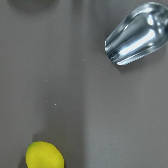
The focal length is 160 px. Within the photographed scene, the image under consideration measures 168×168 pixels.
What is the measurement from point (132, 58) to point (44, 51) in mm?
203

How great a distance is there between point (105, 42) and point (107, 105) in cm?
14.1

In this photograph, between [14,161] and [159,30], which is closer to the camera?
[159,30]

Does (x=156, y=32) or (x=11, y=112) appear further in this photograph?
(x=11, y=112)

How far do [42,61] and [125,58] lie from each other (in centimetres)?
19.2

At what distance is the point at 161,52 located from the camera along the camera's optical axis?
0.36m

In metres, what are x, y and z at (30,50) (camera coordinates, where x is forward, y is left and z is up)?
(0.390, 0.127, 0.079)

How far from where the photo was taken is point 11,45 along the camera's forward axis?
396 millimetres

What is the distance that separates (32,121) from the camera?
0.38 meters

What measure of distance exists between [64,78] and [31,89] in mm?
83

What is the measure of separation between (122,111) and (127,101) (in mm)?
24

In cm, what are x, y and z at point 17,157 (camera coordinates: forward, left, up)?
(38.4, 15.4, -17.0)

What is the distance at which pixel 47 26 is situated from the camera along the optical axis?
0.39 m

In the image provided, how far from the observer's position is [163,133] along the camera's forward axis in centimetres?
35.0

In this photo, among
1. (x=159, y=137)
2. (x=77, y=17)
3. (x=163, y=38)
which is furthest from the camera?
(x=77, y=17)

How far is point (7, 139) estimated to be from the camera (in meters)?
0.39

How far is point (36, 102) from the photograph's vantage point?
384 mm

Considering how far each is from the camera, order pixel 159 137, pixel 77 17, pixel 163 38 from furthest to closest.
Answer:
pixel 77 17
pixel 159 137
pixel 163 38

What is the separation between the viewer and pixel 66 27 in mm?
383

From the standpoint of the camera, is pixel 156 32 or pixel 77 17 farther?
pixel 77 17

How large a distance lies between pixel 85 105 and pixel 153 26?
22.5 cm

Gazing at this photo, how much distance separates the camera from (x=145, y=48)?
336 millimetres

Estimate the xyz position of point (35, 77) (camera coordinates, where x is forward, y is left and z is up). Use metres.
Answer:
(0.386, 0.114, 0.014)
